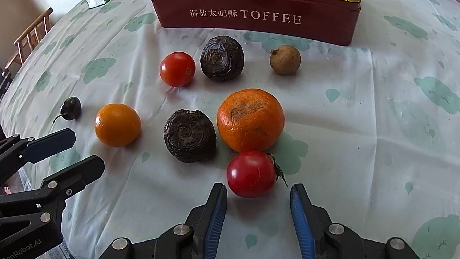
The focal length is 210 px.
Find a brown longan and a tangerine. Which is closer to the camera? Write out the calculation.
Brown longan: at (284, 60), depth ≈ 15.7 cm
Tangerine: at (251, 118), depth ≈ 11.9 cm
Depths: 11.9 < 15.7
Closer to the camera: tangerine
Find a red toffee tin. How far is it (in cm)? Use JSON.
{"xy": [255, 13], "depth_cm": 18.6}
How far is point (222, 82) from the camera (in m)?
0.17
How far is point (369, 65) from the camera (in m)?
0.17
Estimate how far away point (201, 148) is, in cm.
13.0
